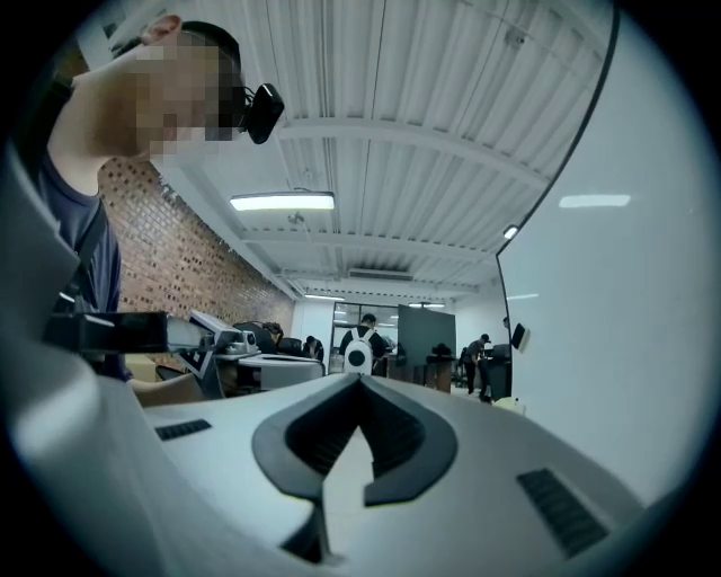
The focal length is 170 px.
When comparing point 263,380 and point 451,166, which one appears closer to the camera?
point 263,380

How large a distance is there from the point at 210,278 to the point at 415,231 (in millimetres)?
3240

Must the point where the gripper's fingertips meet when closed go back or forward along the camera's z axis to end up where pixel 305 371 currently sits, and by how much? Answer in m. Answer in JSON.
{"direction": "forward", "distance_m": 0.085}

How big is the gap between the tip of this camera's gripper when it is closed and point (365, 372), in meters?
1.88

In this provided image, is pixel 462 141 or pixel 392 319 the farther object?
pixel 392 319

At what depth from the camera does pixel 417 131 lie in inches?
43.46

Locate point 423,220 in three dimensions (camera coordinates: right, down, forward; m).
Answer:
(0.923, -0.968, 2.342)

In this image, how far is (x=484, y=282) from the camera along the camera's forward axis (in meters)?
4.22

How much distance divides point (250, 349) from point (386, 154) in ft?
6.30

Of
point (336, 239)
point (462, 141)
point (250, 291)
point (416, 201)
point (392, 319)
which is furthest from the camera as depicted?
point (392, 319)

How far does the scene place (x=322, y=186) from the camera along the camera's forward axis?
6.155ft

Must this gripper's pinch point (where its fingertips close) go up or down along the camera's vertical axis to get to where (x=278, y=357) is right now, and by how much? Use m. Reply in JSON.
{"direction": "down", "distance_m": 0.053}

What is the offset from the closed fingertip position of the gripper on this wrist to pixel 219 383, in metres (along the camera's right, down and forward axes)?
(-0.161, 0.064, 0.047)

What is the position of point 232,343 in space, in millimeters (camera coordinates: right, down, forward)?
(-174, 78, 195)

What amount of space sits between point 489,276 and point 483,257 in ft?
4.72

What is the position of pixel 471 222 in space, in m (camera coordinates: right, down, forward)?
(1.680, -0.961, 2.234)

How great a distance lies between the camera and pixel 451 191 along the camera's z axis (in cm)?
177.2

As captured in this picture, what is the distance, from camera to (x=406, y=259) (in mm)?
3535

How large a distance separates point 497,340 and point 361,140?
4878mm

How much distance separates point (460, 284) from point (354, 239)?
350.7 cm

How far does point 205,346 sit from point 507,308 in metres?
1.08

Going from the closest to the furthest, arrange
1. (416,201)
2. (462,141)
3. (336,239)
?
(462,141)
(416,201)
(336,239)

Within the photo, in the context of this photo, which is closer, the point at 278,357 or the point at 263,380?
the point at 263,380

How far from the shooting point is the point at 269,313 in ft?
13.25

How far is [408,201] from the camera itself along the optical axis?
2.03 metres

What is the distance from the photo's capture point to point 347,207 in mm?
2233

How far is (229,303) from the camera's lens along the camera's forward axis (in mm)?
2508
